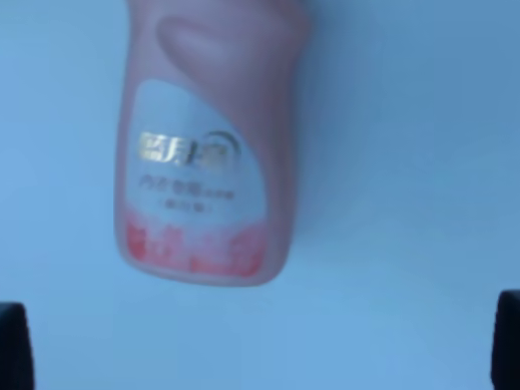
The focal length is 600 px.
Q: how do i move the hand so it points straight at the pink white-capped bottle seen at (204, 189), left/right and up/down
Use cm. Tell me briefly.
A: Shift it 1.5cm left and 0.3cm up.
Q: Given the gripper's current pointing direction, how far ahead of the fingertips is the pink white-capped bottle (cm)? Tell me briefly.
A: Something like 6.1cm.
